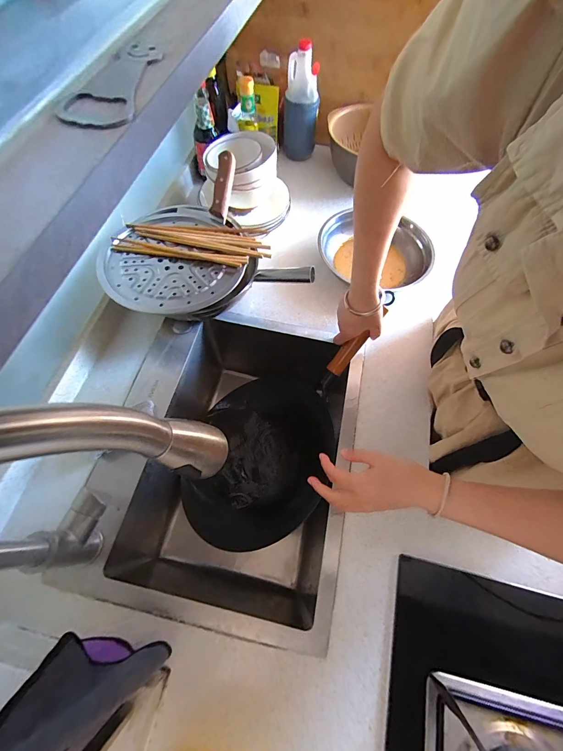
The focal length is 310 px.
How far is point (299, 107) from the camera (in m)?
0.720
